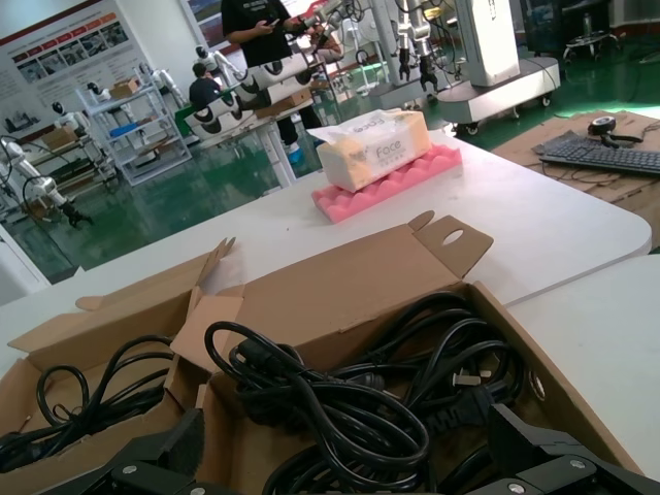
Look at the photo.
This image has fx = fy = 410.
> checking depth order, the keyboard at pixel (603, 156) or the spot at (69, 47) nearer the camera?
The keyboard at pixel (603, 156).
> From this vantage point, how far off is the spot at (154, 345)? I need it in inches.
19.8 in.
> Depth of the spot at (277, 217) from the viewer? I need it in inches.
28.9 in.
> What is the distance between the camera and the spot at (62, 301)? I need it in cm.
78.1 cm.
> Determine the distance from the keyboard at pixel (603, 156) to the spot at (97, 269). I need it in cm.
143.0 cm.
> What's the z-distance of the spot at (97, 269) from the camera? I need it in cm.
87.1 cm.
